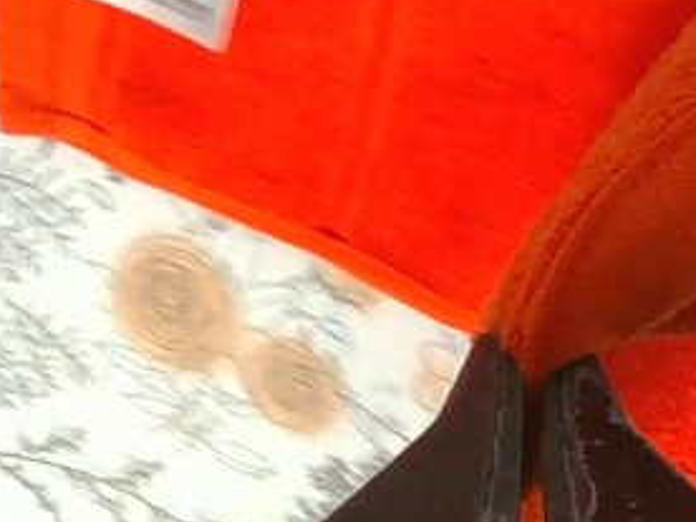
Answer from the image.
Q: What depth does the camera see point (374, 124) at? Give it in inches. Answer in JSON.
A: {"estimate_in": 10.6}
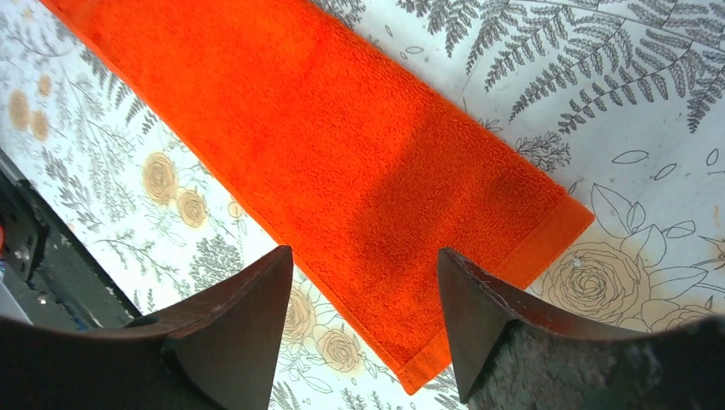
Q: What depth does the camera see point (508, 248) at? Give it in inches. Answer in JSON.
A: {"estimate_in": 6.8}
